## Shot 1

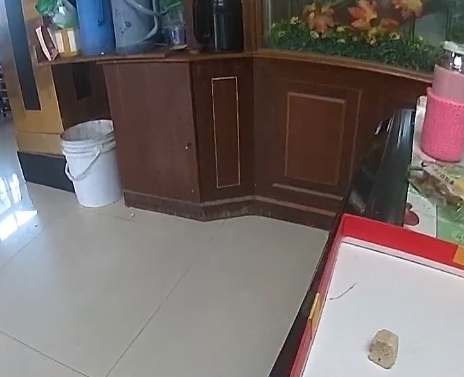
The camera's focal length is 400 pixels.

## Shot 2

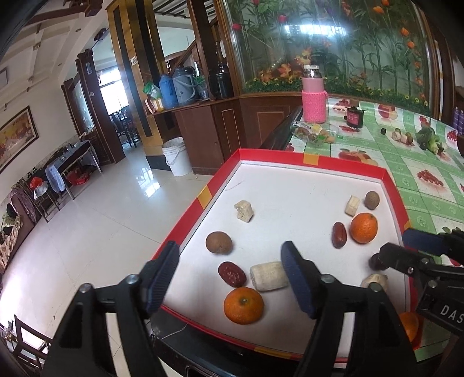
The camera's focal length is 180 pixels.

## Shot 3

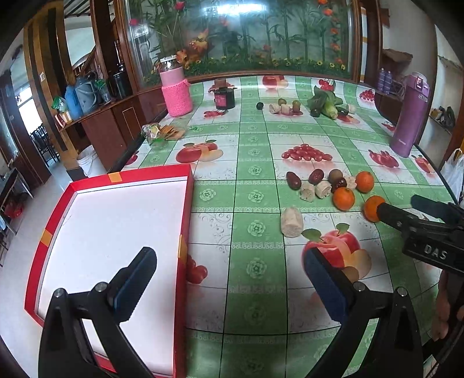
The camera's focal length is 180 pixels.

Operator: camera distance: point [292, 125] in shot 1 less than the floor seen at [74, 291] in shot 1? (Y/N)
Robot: N
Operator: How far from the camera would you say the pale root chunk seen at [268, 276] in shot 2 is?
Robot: 0.13 m
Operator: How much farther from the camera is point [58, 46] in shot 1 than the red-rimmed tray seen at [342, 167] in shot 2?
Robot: 1.42 m
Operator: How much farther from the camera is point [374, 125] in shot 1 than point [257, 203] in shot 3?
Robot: 1.19 m
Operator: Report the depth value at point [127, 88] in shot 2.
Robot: 1.58 m
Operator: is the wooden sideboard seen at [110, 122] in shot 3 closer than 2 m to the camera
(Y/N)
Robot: Y
